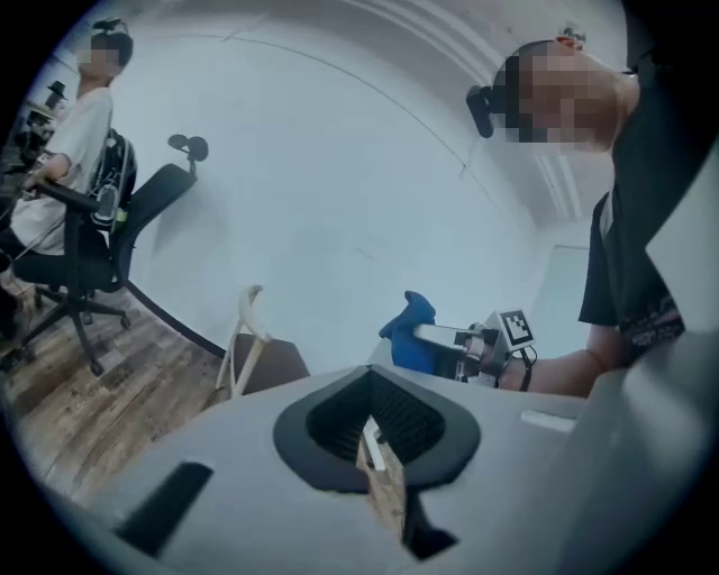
Measured from the camera, pixel (499, 224) is 135.2 cm away.
Measured point to point, pixel (236, 329) and pixel (481, 208) are 197.1 cm apart.
In this image, the depth of pixel (385, 303) is roughly 115.8 cm.
Taking depth into account, pixel (311, 354) and pixel (372, 221) are 96.2 cm apart.
The photo places pixel (481, 208) at a depth of 125.3 cm.
Relative to the camera, pixel (372, 221) sits at a depth of 102.3 cm.
